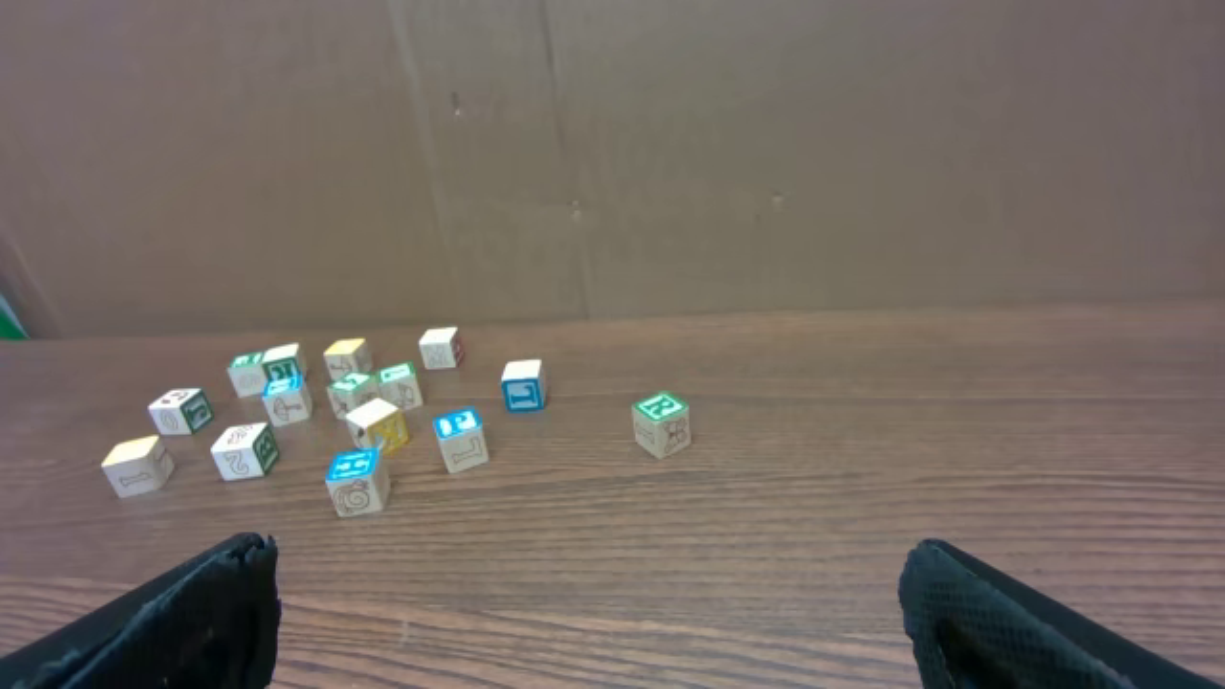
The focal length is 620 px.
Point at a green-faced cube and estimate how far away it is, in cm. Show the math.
Location: (661, 412)
Endpoints: (650, 396), (675, 452)
Size in the image = sqrt((675 - 650)**2 + (452 - 396)**2) = 61 px
Physical size ~ 4.2 cm
Depth = focal length * physical size / size in the image = 620 * 4.2 / 61 = 42.7 cm
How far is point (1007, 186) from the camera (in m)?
0.526
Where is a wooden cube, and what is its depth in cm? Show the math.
Location: (138, 466)
Endpoints: (131, 440), (144, 492)
Size in the image = sqrt((144 - 131)**2 + (492 - 440)**2) = 54 px
Physical size ~ 4.0 cm
Depth = focal length * physical size / size in the image = 620 * 4.0 / 54 = 45.9 cm
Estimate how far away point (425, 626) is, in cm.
31.9
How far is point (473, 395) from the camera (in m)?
0.537
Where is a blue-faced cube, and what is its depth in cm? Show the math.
Location: (358, 481)
Endpoints: (352, 450), (363, 513)
Size in the image = sqrt((363 - 352)**2 + (513 - 450)**2) = 64 px
Physical size ~ 4.1 cm
Depth = focal length * physical size / size in the image = 620 * 4.1 / 64 = 39.7 cm
